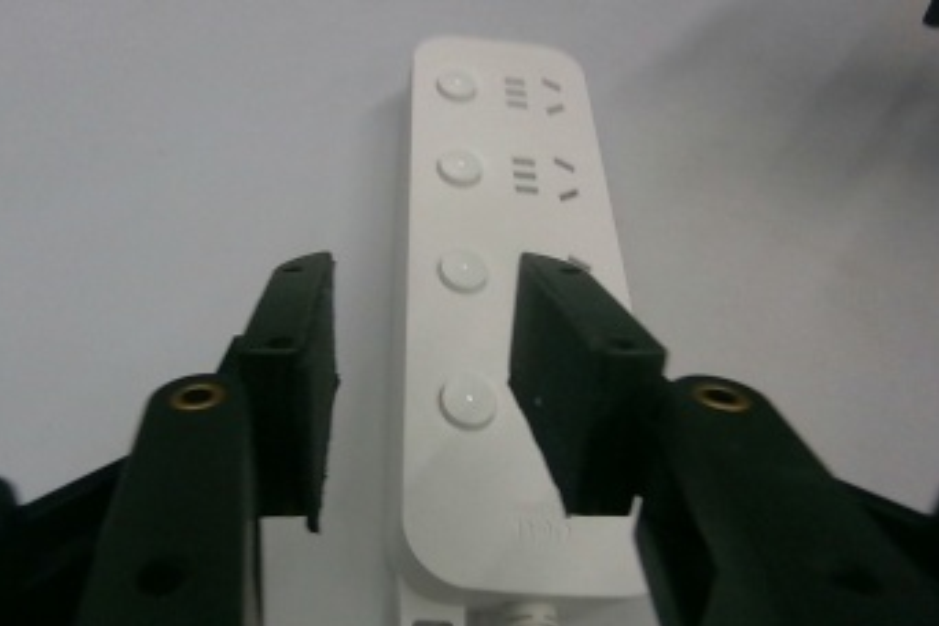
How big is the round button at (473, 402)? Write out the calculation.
Actual size ≈ 1.5 cm
Edge pixels: (440, 402), (495, 402)
Size in pixels = 495 - 440 = 55 px
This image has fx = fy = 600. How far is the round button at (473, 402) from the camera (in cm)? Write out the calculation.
Distance from the camera = focal length · actual size / size in pixels = 600 · 1.5 / 55 = 16.4 cm
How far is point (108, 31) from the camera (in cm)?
27.2
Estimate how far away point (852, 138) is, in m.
0.273
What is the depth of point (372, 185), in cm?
23.4
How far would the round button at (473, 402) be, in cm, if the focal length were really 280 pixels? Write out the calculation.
Distance from the camera = focal length · actual size / size in pixels = 280 · 1.5 / 55 = 7.6 cm
